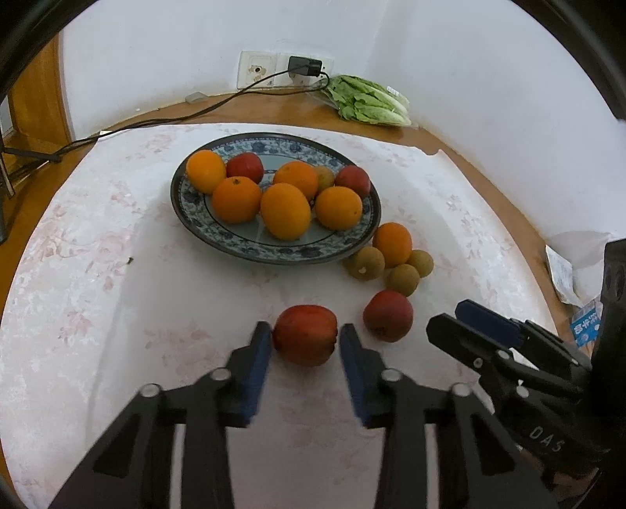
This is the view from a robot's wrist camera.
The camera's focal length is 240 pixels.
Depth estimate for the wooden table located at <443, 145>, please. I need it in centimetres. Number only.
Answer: 48.0
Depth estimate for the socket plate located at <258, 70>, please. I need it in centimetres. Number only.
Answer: 36.3
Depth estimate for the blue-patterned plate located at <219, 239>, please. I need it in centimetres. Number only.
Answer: 15.0
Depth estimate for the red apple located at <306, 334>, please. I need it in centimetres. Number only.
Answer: 10.9
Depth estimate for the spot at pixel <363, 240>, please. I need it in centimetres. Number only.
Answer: 16.5
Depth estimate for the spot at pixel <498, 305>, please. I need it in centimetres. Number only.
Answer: 19.2
